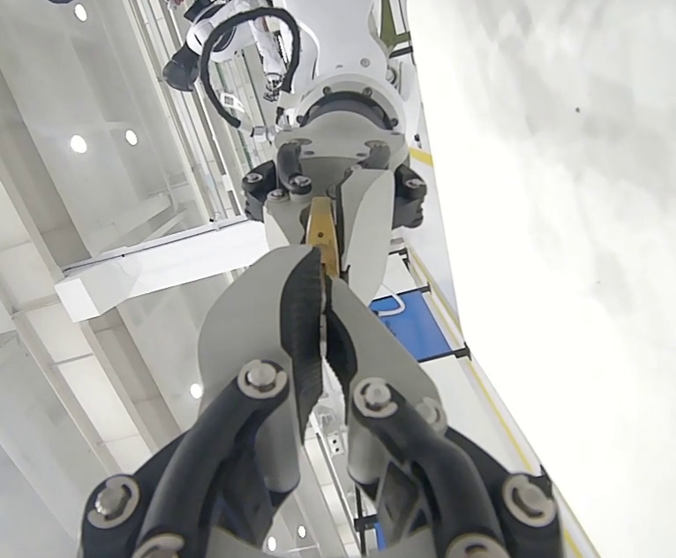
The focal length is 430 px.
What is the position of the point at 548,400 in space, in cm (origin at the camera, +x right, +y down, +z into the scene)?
(23.0, 13.3, 45.4)

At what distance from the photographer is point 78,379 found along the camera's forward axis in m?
3.96

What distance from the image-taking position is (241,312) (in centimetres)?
10.7

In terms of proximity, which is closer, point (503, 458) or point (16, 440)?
point (503, 458)

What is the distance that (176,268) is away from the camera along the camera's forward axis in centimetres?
407.8

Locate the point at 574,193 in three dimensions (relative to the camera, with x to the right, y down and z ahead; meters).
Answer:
(0.174, -0.062, 0.307)

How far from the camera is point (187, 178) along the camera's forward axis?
5.70 metres

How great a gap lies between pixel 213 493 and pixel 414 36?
2.273ft

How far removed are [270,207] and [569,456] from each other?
42.9 cm

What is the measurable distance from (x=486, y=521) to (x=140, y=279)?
14.593 feet

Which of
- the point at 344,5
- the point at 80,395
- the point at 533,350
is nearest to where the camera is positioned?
the point at 344,5

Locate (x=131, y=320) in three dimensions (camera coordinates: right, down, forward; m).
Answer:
(-2.343, 0.475, 4.740)

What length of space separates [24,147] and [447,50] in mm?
4722

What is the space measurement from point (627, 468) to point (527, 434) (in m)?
0.25

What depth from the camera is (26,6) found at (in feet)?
13.03

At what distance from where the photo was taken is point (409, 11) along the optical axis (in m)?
0.61

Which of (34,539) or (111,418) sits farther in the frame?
(111,418)

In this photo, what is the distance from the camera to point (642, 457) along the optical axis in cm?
29.5

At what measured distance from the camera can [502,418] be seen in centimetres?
288.8

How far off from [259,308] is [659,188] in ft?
0.76

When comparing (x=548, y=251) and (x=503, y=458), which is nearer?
(x=548, y=251)

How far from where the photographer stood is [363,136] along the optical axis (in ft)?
0.74

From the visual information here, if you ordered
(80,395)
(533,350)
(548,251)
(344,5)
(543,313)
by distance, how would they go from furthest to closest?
(80,395), (533,350), (543,313), (548,251), (344,5)
